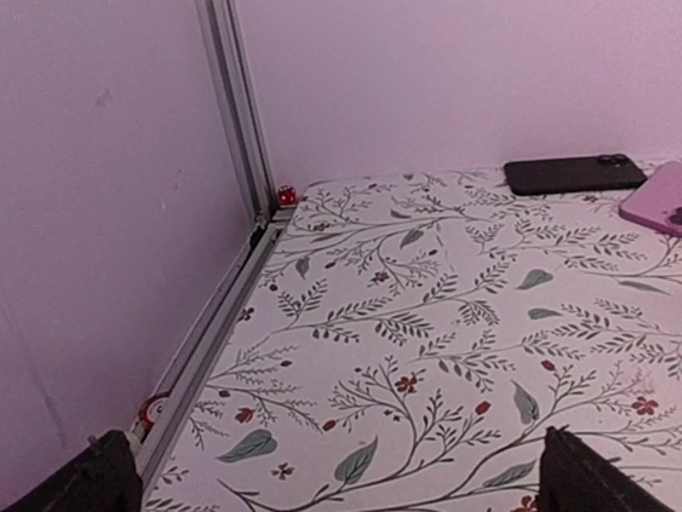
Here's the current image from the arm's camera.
To grab the purple phone, do I steer left or right? -> right
how far forward along the approach axis is the purple phone relative to the finger tips
Answer in centimetres. No need to be exact. Just the number. -> 28
